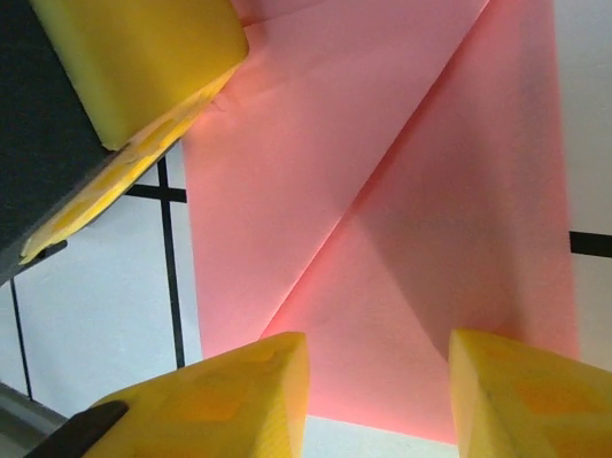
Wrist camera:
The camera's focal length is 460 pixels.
is it lined up with the paper located at x=376, y=170 within 2 inches or not
Reply YES or NO.
YES
Could you estimate how far the paper located at x=376, y=170 is from the camera? Roughly is fine.
4 inches
